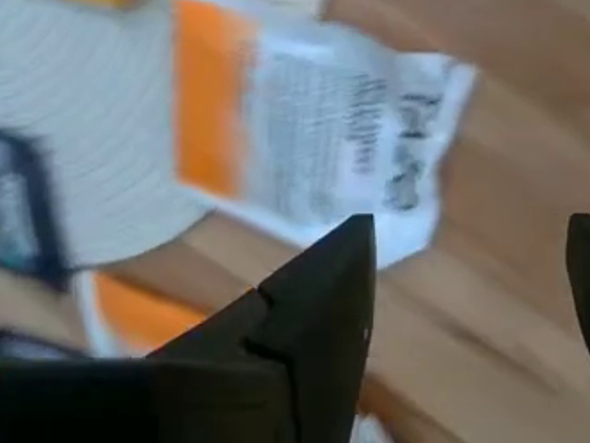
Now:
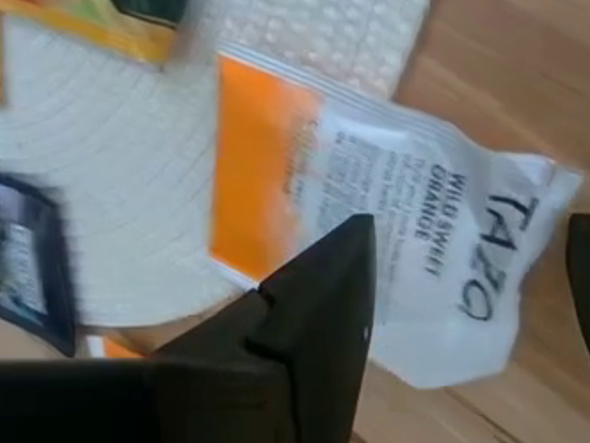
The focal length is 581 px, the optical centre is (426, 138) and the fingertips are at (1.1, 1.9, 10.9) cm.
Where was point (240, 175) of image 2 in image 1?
[198, 102]
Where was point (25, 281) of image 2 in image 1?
[15, 230]
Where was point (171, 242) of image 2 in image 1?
[144, 176]
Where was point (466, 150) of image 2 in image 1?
[381, 56]
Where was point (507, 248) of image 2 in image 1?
[422, 139]
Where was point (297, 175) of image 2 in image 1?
[245, 95]
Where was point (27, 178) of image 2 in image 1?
[12, 131]
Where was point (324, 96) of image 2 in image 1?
[262, 23]
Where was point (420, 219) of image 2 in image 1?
[351, 124]
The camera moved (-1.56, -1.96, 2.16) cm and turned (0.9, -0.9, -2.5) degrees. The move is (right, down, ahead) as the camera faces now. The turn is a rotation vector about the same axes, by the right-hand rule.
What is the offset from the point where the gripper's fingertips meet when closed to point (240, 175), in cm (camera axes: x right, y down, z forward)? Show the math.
Match in image 1: (198, 102)
Lens distortion: small
Corrected for the turn = (198, 102) rotated by (-0.9, 0.9, 2.5) degrees = (210, 102)
Shift in y = 102 - 175 = -73 px
Pixels from centre = 102 - 138 = -36 px
Depth = (focal length · move down - pixels from centre · move ahead) / shift = (581 · (-1.96) - (-36) · 2.16) / (-73) = (-1138.76 - (-77.76)) / (-73) = -1061 / (-73) = 14.5 cm
Right of the camera = (x - centre x) · depth / focal length = (240 - 426) · 14.5 / 581 = -4.6 cm
Down from the camera = (y - centre y) · depth / focal length = (175 - 138) · 14.5 / 581 = 0.9 cm
From the fingertips = (right, down, depth) - fingertips = (-4.6, 0.9, 14.5) - (1.1, 1.9, 10.9) = (-5.7, -1.0, 3.6) cm
Is that point where the fingertips would close? no
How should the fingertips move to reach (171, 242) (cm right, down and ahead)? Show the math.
Match in image 1: (144, 176)
Lens distortion: small
Corrected for the turn = (144, 176) rotated by (-0.9, 0.9, 2.5) degrees = (153, 173)
Shift in y = 173 - 242 = -69 px
Pixels from centre = 173 - 138 = 35 px
Depth = (focal length · move down - pixels from centre · move ahead) / shift = (581 · (-1.96) - 35 · 2.16) / (-69) = (-1138.76 - 75.6) / (-69) = -1214.36 / (-69) = 17.6 cm
Right of the camera = (x - centre x) · depth / focal length = (171 - 426) · 17.6 / 581 = -7.7 cm
Down from the camera = (y - centre y) · depth / focal length = (242 - 138) · 17.6 / 581 = 3.2 cm
From the fingertips = (right, down, depth) - fingertips = (-7.7, 3.2, 17.6) - (1.1, 1.9, 10.9) = (-8.8, 1.3, 6.7) cm
Is that point where the fingertips would close? no
